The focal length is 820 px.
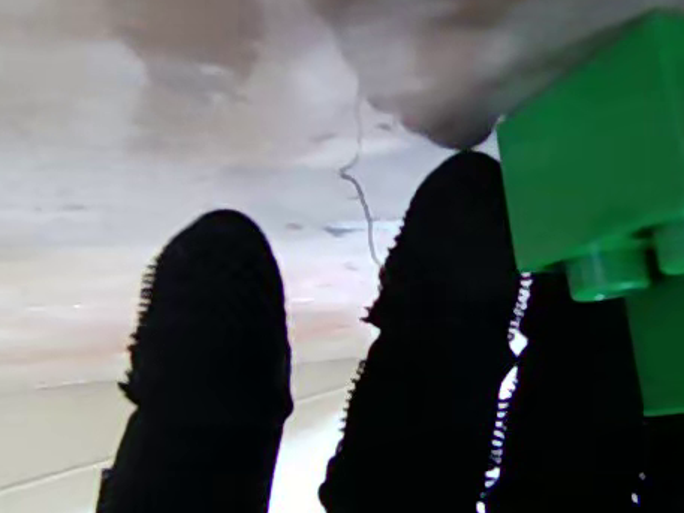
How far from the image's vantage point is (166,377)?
4.08 inches

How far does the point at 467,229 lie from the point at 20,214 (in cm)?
6.8

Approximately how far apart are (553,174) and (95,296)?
140 mm

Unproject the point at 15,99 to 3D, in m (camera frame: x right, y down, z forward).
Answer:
(-0.030, -0.015, 0.087)

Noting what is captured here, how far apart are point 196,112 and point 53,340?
0.651ft

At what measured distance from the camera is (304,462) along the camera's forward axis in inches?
19.89

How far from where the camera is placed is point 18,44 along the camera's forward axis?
0.076 meters

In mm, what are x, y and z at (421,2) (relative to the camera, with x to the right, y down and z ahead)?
(7, -22, 71)

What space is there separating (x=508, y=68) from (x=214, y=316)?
0.148 feet

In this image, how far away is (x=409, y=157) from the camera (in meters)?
0.113

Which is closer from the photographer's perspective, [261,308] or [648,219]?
[648,219]

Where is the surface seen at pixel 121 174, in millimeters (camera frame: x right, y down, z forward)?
(-27, -11, 112)

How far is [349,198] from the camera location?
0.134m

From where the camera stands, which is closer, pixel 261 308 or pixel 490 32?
pixel 490 32

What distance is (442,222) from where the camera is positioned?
0.320 ft

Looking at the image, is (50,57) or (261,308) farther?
(261,308)

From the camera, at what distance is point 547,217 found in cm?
8.6

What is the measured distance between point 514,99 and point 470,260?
0.064ft

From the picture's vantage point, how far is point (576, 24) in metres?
0.073

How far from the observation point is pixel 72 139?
0.326 ft
